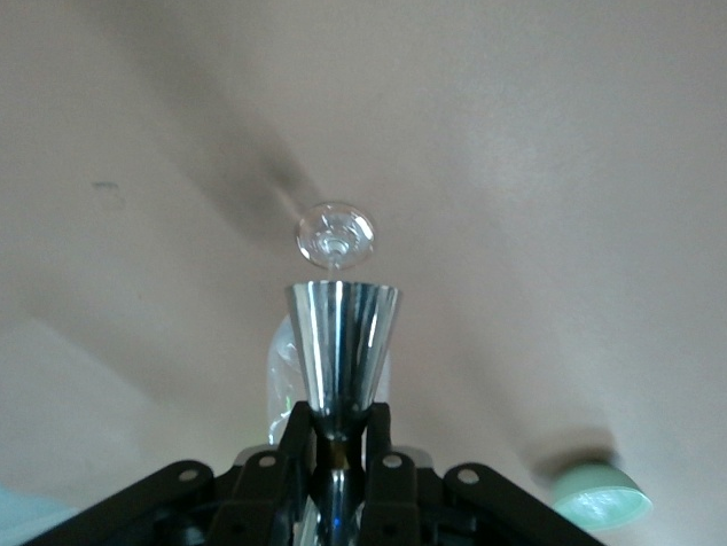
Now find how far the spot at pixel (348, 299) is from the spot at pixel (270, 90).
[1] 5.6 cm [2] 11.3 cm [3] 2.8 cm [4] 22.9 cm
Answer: 4
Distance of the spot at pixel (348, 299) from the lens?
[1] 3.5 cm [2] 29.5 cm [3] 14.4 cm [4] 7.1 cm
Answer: 3
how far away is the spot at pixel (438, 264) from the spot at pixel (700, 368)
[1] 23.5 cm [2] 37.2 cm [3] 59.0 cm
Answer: 2
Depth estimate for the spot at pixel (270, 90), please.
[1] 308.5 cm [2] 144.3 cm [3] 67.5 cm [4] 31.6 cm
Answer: 4
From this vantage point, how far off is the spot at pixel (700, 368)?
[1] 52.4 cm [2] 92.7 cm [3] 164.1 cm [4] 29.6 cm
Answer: 1
